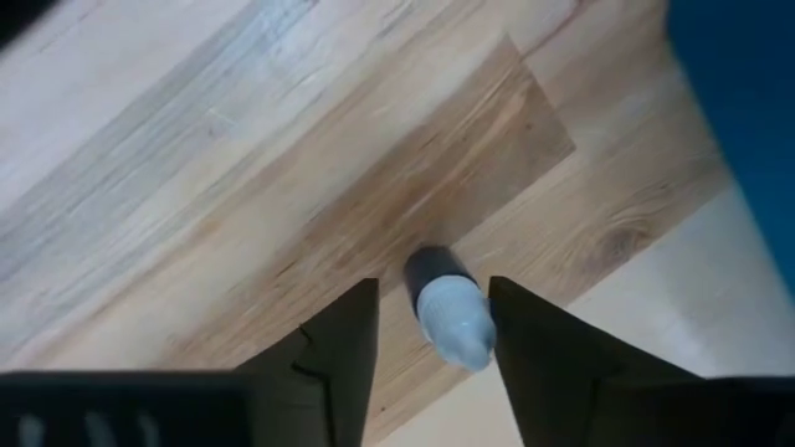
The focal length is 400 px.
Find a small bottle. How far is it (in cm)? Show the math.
Position in the image: (449, 298)
Opposite edges: (420, 323), (484, 294)
Apparent span = sqrt((484 - 420)^2 + (323 - 294)^2) = 70 px
Real span: about 1.7 cm
Distance = focal length * real span / apparent span = 400 * 1.7 / 70 = 9.7 cm
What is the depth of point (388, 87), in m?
0.113
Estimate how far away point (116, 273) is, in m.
0.117
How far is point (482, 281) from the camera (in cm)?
13.2
